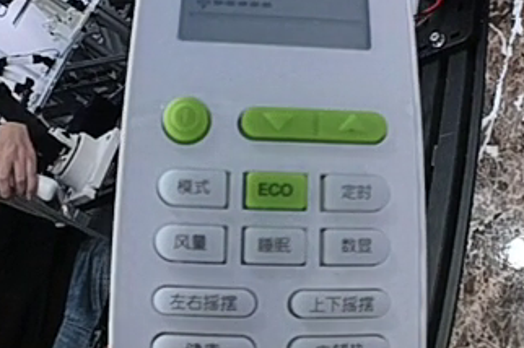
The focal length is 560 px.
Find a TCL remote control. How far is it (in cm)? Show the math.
Location: (274, 207)
Endpoints: (119, 191), (423, 191)
Apparent span = 423 − 119 = 304 px
True span ≈ 5.4 cm
Distance = focal length × true span / apparent span = 560 × 5.4 / 304 = 9.9 cm
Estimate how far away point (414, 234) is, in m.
0.095
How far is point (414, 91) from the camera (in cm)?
10.3
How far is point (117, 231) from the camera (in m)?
0.092
